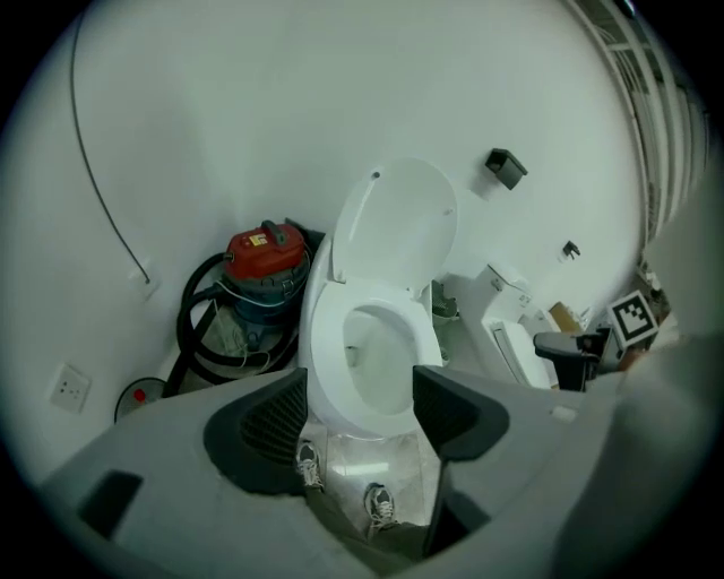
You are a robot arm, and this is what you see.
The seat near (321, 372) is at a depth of 32.8 centimetres.
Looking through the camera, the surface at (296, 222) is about 81.2 centimetres away.
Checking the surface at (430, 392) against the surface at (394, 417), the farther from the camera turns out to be the surface at (394, 417).
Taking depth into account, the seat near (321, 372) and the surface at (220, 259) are 70.1 centimetres apart.
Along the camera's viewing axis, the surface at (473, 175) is 66.1 centimetres out.
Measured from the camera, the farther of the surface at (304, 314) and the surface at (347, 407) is the surface at (304, 314).
